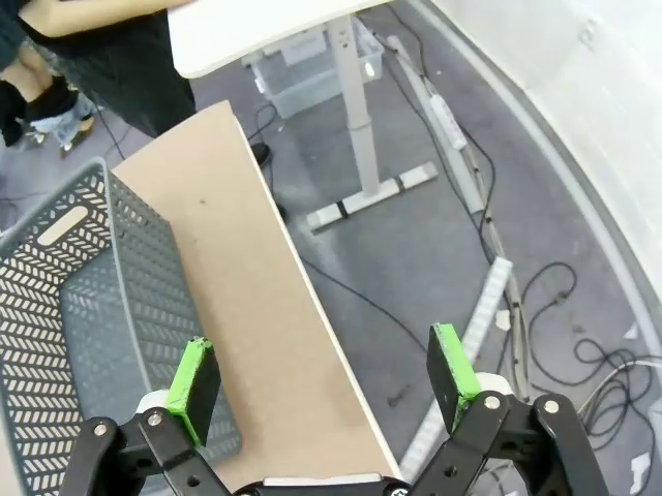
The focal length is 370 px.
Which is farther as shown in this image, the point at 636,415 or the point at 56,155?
the point at 56,155

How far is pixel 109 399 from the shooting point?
352mm

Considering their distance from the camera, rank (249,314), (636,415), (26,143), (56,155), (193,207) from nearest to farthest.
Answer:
(249,314)
(193,207)
(636,415)
(56,155)
(26,143)

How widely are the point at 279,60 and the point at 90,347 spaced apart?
166.0 cm

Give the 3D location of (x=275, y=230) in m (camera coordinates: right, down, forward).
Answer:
(-0.055, -0.027, 0.375)

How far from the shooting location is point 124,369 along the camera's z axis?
14.15 inches

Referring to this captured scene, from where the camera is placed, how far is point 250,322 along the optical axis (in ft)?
1.149

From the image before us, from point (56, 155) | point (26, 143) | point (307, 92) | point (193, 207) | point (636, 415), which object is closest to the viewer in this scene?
point (193, 207)

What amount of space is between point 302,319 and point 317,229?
1.046 meters

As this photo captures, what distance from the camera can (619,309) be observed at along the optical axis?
3.498 feet

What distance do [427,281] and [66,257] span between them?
1084 mm

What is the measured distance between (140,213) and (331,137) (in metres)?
1.256

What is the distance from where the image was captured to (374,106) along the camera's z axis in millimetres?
1502

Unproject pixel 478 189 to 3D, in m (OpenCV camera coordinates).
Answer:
(0.550, -0.254, 1.303)

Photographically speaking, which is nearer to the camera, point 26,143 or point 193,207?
point 193,207

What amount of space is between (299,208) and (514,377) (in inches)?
38.69

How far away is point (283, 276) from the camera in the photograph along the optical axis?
0.358 meters

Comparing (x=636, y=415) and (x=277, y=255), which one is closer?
(x=277, y=255)

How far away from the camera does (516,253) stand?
1.208 metres

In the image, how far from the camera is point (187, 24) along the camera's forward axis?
21.73 inches

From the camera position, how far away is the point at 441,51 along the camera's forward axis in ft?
5.060

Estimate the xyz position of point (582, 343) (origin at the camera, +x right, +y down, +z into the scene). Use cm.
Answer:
(87.3, 29.6, 106.6)

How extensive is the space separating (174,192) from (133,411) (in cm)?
25.7
